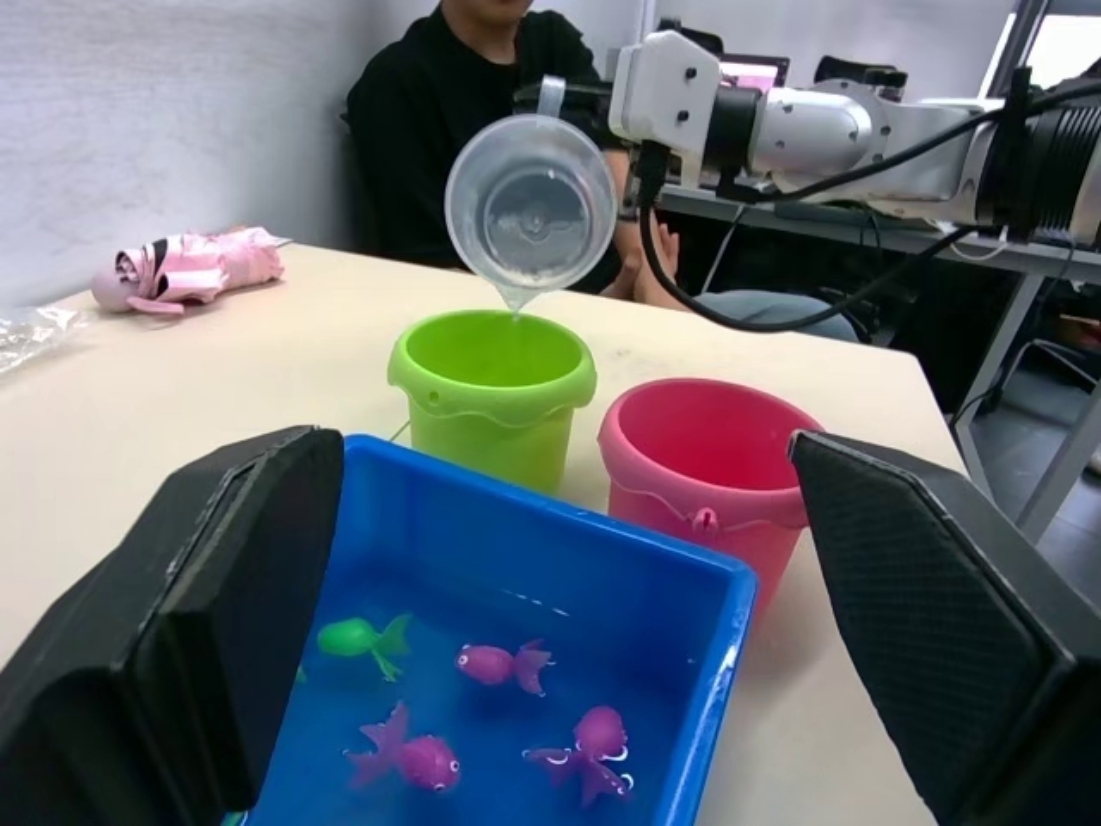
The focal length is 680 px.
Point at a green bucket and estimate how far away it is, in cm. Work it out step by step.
Position in the image: (506, 425)
Opposite edges: (392, 354), (571, 416)
Size in pixels = √((571 − 392)² + (416 − 354)²) = 189 px
Physical size ≈ 10.1 cm
Depth = focal length × physical size ÷ size in pixels = 680 × 10.1 ÷ 189 = 36.3 cm
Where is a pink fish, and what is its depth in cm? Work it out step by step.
Position in the image: (425, 761)
Opposite edges: (402, 775), (405, 706)
Size in pixels = √((405 − 402)² + (775 − 706)²) = 69 px
Physical size ≈ 2.6 cm
Depth = focal length × physical size ÷ size in pixels = 680 × 2.6 ÷ 69 = 25.6 cm
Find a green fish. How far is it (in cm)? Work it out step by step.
Position in the image: (350, 637)
Opposite edges: (319, 647), (406, 647)
Size in pixels = 406 − 319 = 87 px
Physical size ≈ 3.6 cm
Depth = focal length × physical size ÷ size in pixels = 680 × 3.6 ÷ 87 = 28.1 cm
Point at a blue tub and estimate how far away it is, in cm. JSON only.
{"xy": [499, 585], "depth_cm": 30.0}
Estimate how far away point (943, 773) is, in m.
0.067
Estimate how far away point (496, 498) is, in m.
0.284
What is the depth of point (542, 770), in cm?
24.4
